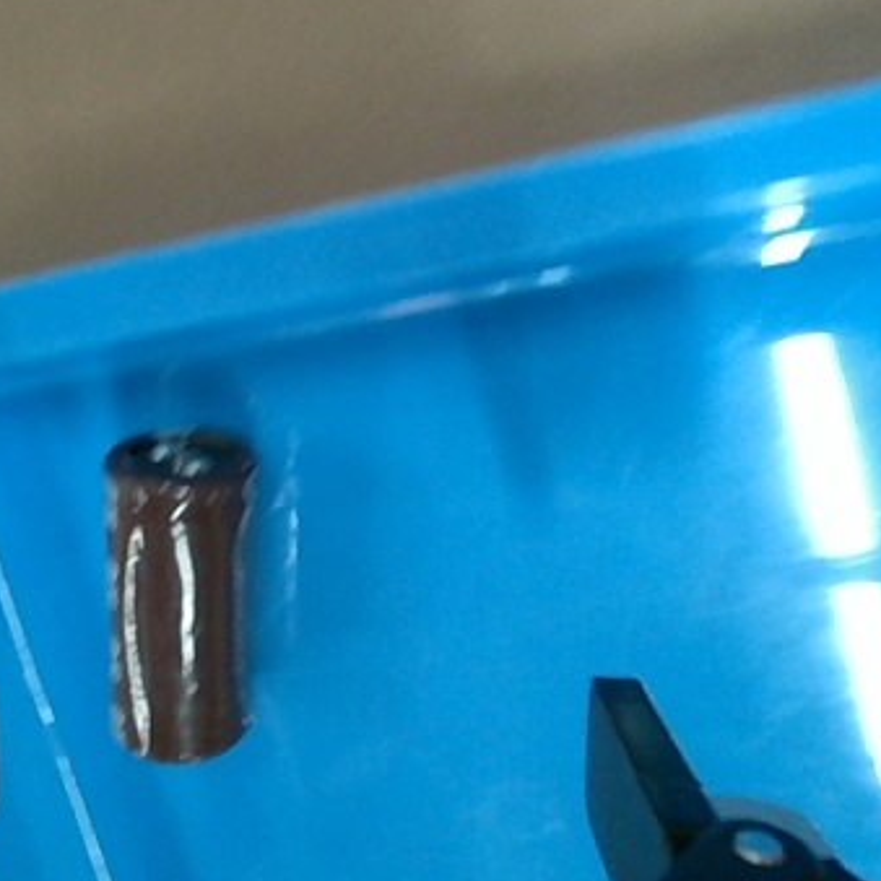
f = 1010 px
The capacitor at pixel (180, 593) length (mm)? I'd say 66 mm.
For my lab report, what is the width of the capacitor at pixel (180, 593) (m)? Around 0.026 m, I'd say.
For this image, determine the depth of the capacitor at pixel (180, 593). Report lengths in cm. That's 19.3 cm.
